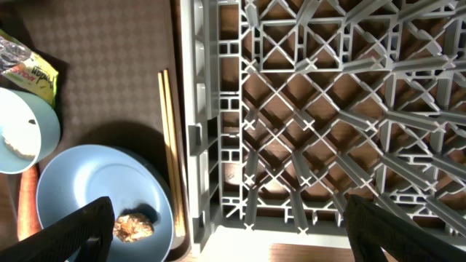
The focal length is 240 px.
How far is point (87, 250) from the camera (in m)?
0.072
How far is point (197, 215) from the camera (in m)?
0.237
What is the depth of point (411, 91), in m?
0.265
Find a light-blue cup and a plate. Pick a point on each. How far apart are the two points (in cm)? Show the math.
Light-blue cup: pixel (18, 101), depth ≈ 33.5 cm
Plate: pixel (95, 171), depth ≈ 35.3 cm
Offset across the image ≈ 14.3 cm
Depth offset = 35.3 - 33.5 = 1.8 cm
Distance = √(offset across the image² + depth offset²) = √(14.3² + 1.8²) = 14.4 cm
